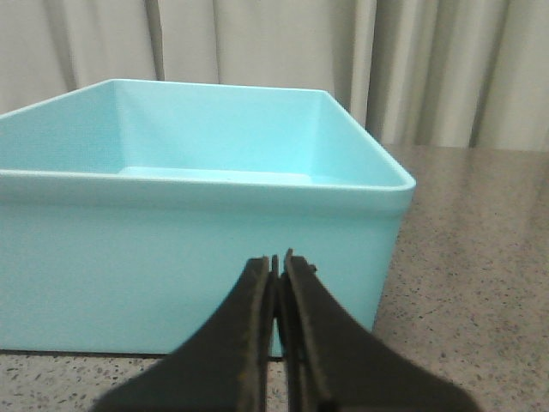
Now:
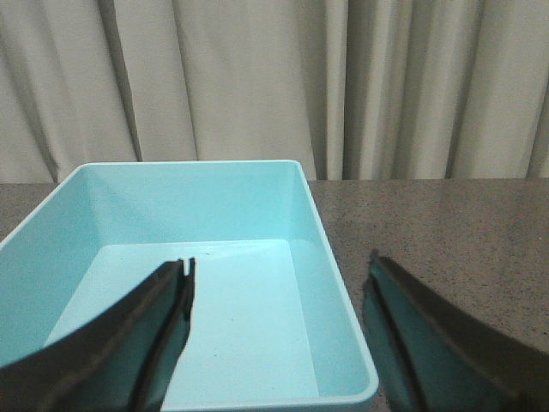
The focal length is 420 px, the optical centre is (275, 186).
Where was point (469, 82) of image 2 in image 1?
[498, 49]
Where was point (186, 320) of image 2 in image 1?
on the gripper
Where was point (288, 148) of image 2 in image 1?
hidden
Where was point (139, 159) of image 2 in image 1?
hidden
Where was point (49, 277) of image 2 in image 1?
[74, 166]
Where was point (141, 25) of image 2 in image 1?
out of view
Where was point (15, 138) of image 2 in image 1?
[44, 74]
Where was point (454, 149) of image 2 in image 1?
[479, 119]
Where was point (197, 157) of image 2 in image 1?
hidden
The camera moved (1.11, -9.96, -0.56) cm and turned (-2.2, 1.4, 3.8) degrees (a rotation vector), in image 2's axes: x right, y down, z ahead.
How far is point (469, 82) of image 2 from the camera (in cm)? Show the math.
In image 1: (498, 49)
Lens distortion: small
Corrected for the turn = (498, 49) rotated by (2.2, -1.4, -3.8) degrees = (478, 18)
Shift in y = 18 − 82 = -64 px
Pixels from centre = 18 − 186 = -168 px
Depth = (focal length × move down − pixels from centre × move ahead) / shift = (420 × (-9.96) − (-168) × (-0.56)) / (-64) = (-4183.2 − 94.08) / (-64) = -4277.28 / (-64) = 66.8 cm
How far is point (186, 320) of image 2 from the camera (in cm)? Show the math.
In image 1: it moves with the camera, so can't triangulate
Depth by eye ≈ 10.9 cm
